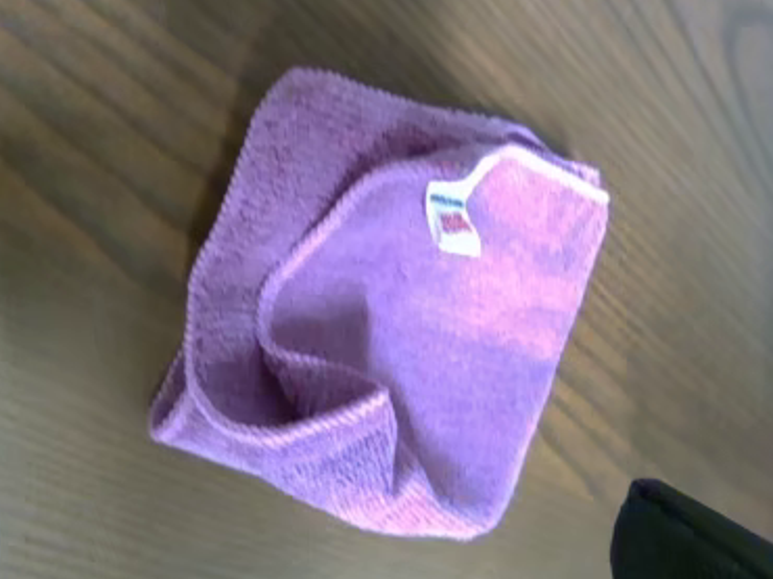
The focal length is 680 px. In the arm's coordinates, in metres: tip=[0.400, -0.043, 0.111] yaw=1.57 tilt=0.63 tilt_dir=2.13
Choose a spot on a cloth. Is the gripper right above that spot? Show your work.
Cloth: pixel (360, 381)
Going straight down, the gripper lands at: (75, 338)
Gap right in the picture ≈ 0.069 m
Gap up in the picture ≈ -0.011 m
Picture right, in the arm's axes = (cos(yaw), sin(yaw)) = (cos(1.57), sin(1.57)) = (0.001, 1.000)
Picture up, in the arm's axes = (-sin(yaw), cos(yaw)) = (-1.000, 0.001)
Move = gap right × picture right + gap up × picture up = 0.069 × (0.001, 1.000) + (-0.011) × (-1.000, 0.001) = (0.011, 0.069) m
Target = tip + move = (0.400, -0.043) + (0.011, 0.069) = (0.411, 0.026) m
Length of the move = √(0.011² + 0.069²) = 0.070 m
Lined up (within 0.02 m)? 0.070 ≥ 0.02, so no
